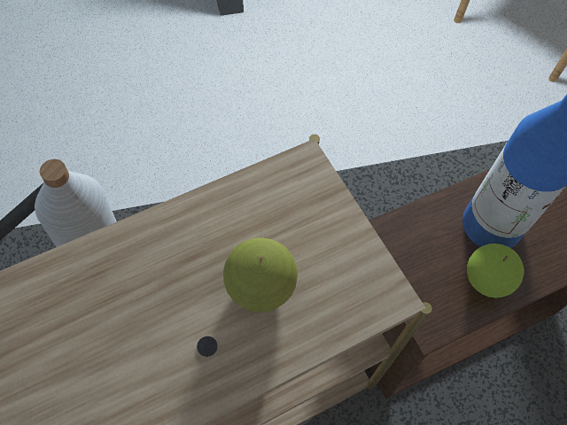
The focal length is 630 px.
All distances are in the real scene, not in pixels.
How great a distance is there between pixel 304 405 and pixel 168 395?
0.370 m

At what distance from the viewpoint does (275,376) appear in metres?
0.601

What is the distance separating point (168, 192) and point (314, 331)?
129.0 centimetres

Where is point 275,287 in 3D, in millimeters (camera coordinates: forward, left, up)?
(583, 7, -69)

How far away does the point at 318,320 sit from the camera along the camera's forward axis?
628mm

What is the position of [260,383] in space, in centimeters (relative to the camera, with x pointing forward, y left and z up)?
(59.7, 2.1, -16.2)

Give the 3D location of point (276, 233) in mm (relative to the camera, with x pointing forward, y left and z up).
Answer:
(672, 7, -22)

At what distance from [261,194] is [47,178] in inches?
9.99

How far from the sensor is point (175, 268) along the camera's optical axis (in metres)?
0.648

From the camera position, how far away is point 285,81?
6.756 feet

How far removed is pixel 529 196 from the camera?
67.1cm

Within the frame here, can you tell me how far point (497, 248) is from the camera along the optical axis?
73.2cm

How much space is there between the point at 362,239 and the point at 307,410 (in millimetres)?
354

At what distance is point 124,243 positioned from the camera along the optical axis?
659mm

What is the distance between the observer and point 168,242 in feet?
2.172

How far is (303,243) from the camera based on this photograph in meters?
0.667
